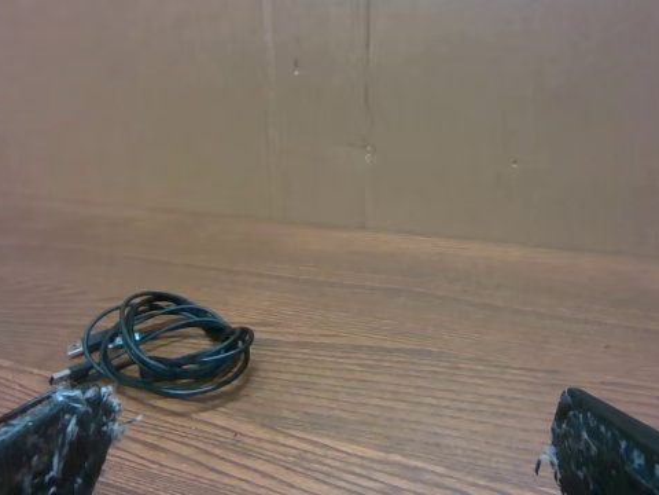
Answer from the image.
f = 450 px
**Depth to pixel (214, 138), please. Measure in centimetres. Just the number.**
67.3

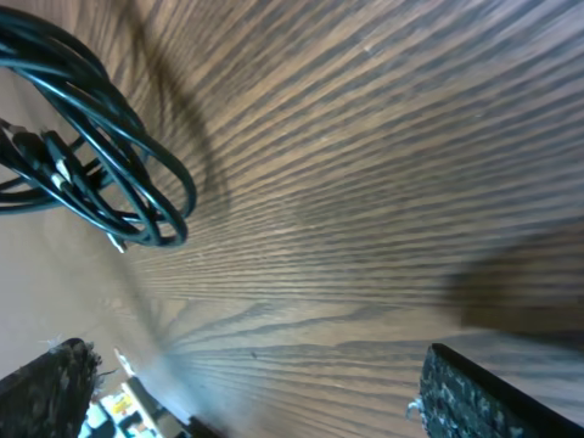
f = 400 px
**Depth to pixel (312, 305), please. Measure in centimetres. Just the number.**
15.2

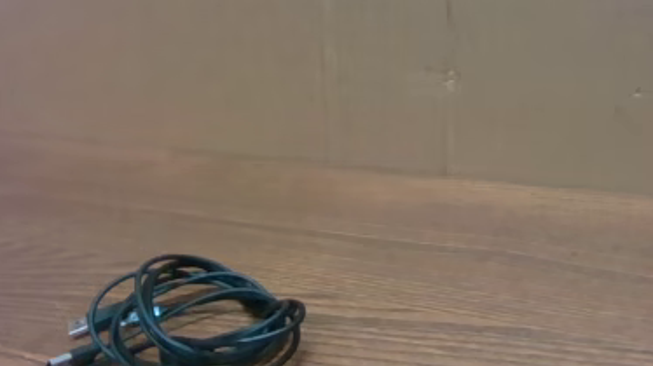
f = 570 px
**Depth to pixel (617, 248), please. Measure in centimetres. Just the number.**
46.5

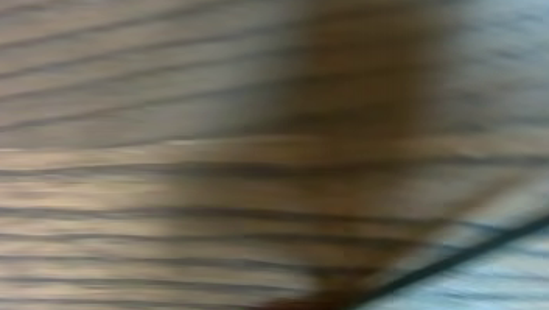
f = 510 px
**Depth to pixel (311, 259), please. Measure in centimetres. Just the number.**
10.7

